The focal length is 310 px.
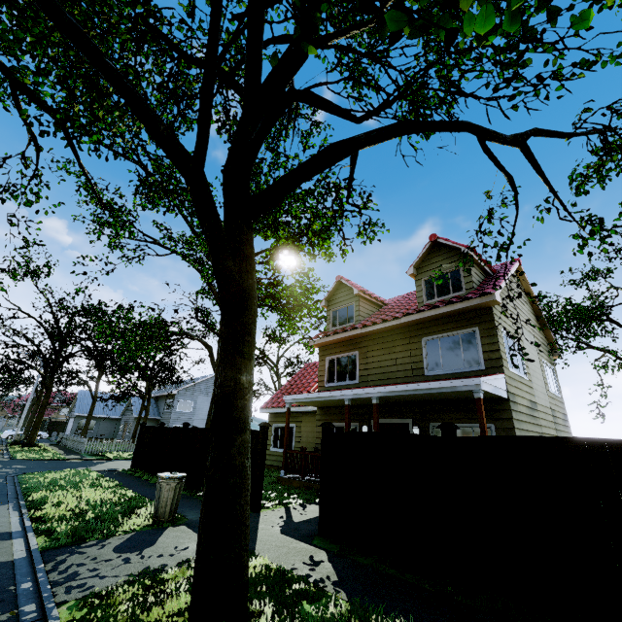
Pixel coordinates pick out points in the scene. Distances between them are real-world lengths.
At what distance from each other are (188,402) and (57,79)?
37.9m

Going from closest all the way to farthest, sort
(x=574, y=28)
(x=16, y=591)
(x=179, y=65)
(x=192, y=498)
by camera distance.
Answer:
(x=574, y=28) < (x=16, y=591) < (x=179, y=65) < (x=192, y=498)

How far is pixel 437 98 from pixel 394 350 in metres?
9.38

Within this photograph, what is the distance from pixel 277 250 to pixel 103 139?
21.0 ft

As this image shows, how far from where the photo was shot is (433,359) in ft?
36.5

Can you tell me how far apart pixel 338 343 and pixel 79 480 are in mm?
11331

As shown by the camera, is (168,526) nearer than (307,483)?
Yes

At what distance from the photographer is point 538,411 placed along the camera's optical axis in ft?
35.9

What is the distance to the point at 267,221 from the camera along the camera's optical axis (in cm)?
1329

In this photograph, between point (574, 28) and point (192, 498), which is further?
point (192, 498)

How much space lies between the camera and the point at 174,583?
4324 mm

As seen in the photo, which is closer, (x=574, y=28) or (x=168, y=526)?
(x=574, y=28)

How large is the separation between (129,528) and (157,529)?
0.62 meters

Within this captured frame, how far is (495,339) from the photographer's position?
9.77m

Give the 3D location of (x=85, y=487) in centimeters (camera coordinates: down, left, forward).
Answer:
(578, 740, 1019)

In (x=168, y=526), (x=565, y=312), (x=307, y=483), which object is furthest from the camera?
(x=565, y=312)

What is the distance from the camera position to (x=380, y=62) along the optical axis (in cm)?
446

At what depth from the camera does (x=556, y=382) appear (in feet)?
46.7

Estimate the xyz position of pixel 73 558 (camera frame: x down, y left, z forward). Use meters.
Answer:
(4.05, 3.89, 5.10)

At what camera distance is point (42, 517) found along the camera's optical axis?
731 centimetres

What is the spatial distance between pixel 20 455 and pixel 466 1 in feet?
96.7

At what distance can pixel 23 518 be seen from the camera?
704 cm

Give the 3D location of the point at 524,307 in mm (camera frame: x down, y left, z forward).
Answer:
(-146, -9169, 13367)
